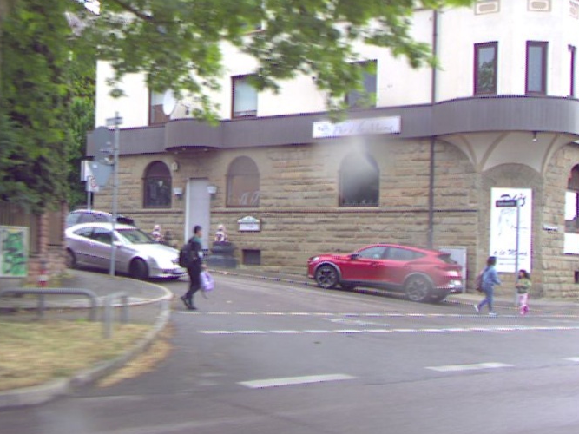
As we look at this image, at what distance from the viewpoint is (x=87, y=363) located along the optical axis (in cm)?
811

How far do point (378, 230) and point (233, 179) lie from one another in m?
7.38

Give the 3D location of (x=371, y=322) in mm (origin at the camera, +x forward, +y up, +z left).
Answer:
(15619, -1777, -1344)

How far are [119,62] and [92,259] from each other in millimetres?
10024

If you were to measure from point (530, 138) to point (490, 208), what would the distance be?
237cm

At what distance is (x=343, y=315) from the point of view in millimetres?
16625

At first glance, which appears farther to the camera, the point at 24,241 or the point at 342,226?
the point at 342,226

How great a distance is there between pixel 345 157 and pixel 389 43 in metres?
20.9

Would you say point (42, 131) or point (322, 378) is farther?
point (42, 131)

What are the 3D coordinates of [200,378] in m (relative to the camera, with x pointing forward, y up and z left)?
(8.70, -1.57, 0.90)

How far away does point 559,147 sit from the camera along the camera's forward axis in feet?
102

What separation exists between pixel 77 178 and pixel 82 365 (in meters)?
30.2

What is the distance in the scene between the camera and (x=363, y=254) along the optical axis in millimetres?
25926

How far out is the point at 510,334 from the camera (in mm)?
15483

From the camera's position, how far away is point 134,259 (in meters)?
22.9

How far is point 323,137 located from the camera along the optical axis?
31309 mm

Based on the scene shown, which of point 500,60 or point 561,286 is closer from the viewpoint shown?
point 500,60

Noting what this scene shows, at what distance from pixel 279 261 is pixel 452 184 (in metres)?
6.45

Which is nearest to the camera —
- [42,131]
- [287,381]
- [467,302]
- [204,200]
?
[287,381]

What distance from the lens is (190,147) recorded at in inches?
1321

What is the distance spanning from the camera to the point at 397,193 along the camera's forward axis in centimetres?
3025

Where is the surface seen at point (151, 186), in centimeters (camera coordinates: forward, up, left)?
(3757, 134, 609)

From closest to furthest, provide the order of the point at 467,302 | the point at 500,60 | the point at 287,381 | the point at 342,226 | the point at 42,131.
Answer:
the point at 287,381 → the point at 42,131 → the point at 467,302 → the point at 500,60 → the point at 342,226
